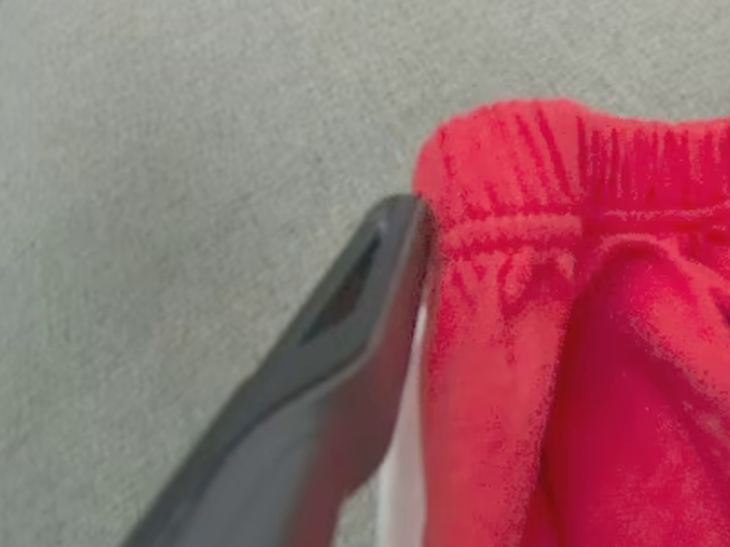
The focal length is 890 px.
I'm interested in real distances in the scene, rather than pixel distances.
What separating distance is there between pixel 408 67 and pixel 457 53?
0.049 ft

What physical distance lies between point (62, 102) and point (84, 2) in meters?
0.058

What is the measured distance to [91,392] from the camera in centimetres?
21.8

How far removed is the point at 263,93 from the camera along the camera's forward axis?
27.1 centimetres

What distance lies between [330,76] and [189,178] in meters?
0.049

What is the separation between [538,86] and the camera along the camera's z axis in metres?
0.242

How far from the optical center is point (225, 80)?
27.9 cm

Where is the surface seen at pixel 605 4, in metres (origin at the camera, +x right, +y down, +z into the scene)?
(0.072, -0.084, 0.263)

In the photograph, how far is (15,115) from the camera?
299 millimetres

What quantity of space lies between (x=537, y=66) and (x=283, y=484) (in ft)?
0.644

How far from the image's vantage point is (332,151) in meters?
0.246

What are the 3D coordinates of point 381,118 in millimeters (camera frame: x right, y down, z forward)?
(4, -43, 250)

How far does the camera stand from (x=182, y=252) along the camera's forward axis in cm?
23.9

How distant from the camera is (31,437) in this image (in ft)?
0.709

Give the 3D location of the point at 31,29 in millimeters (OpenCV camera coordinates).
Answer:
(-111, -84, 334)

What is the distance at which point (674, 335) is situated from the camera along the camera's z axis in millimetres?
124
